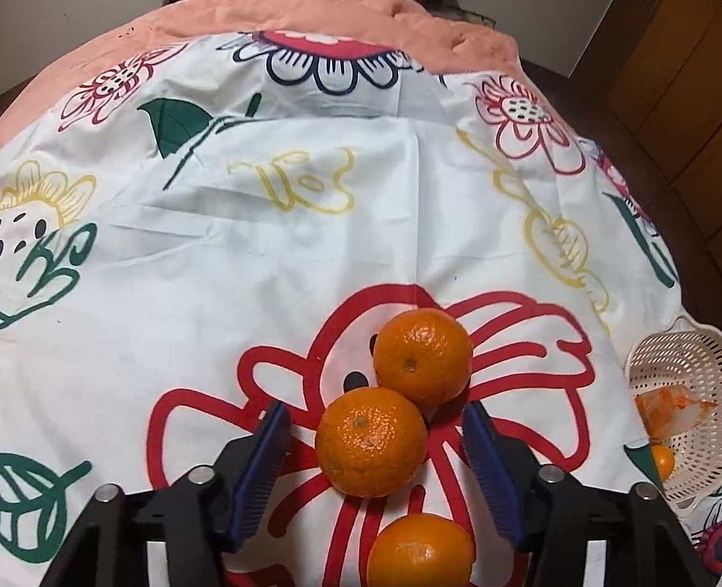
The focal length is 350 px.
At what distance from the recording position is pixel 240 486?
71mm

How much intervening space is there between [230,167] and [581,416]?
227 mm

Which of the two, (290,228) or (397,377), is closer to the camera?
(397,377)

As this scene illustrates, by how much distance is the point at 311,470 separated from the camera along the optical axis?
0.376ft

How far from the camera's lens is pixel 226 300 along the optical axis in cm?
14.3

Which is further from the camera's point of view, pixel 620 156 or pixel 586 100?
pixel 586 100

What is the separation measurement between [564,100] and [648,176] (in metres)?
1.618

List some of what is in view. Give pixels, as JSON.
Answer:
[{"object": "basket", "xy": [713, 401]}]

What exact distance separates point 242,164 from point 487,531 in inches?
8.76

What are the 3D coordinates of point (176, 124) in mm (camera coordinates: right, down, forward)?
(-184, -172, 279)

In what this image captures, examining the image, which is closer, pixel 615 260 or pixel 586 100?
pixel 615 260

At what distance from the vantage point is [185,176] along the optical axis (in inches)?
7.59

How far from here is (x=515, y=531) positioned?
0.191ft

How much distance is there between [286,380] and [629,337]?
33.8cm

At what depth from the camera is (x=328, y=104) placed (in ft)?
0.960

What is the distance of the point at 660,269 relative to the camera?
1.099 feet

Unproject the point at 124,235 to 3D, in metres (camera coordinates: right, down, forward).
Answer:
(-0.122, -0.032, 0.147)

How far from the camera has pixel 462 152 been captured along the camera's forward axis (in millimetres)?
228
